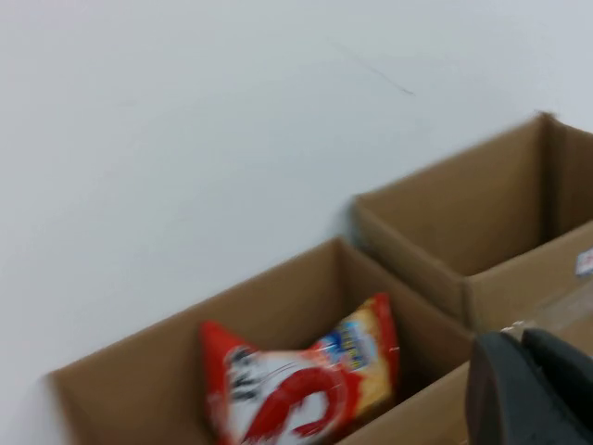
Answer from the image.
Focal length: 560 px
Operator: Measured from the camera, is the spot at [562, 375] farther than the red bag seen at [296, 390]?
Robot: No.
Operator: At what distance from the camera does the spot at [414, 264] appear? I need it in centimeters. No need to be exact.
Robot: 50 cm or so.
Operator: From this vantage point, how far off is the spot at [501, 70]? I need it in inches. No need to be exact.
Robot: 25 in from the camera.
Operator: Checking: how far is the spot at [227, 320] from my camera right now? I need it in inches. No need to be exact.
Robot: Roughly 21 in from the viewpoint.
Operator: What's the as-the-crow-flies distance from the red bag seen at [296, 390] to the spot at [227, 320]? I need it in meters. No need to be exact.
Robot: Roughly 0.11 m.
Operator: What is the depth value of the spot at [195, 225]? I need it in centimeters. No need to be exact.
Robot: Somewhere near 50 cm.
